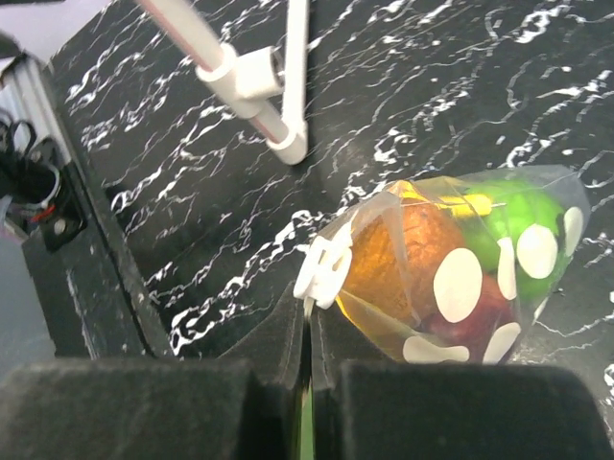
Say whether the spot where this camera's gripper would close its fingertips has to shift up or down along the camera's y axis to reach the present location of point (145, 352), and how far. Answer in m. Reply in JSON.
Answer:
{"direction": "down", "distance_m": 0.122}

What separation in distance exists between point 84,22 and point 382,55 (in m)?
0.567

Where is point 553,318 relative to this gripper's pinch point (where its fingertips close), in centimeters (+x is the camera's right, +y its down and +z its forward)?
(20.7, 5.4, 19.5)

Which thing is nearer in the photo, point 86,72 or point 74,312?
point 74,312

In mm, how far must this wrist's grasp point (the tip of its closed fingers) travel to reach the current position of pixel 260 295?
309

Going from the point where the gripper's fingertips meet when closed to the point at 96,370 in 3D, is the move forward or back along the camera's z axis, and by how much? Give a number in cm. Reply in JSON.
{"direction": "back", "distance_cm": 11.5}

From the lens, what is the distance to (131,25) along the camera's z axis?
0.679m

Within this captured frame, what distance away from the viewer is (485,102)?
42.3cm

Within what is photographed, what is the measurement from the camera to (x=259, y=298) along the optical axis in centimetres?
44.9

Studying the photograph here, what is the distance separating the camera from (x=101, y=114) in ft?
2.100

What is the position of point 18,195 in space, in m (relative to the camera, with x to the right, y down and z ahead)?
(-0.389, -0.047, 0.563)

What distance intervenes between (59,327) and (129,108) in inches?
12.66

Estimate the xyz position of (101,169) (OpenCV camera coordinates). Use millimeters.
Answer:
(-297, -88, 603)

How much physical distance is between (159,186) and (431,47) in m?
0.374

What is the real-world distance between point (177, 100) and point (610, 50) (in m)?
0.512

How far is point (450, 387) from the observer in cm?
3.2

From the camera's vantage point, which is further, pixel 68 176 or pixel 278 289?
pixel 68 176

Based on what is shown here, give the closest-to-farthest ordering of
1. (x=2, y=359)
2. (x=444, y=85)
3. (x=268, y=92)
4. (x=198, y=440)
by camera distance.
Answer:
(x=198, y=440), (x=268, y=92), (x=444, y=85), (x=2, y=359)

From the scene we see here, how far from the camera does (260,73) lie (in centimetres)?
33.0

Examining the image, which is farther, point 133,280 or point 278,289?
point 133,280

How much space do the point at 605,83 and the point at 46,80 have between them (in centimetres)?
81.7

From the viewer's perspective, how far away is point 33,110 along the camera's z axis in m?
0.712

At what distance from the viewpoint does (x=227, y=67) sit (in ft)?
1.059

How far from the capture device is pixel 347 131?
0.471 meters

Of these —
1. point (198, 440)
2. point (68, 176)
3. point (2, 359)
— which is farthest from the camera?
point (68, 176)

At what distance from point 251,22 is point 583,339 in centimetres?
54.6

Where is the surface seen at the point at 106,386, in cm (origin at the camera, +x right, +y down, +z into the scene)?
(-1.6, 1.2, 3.3)
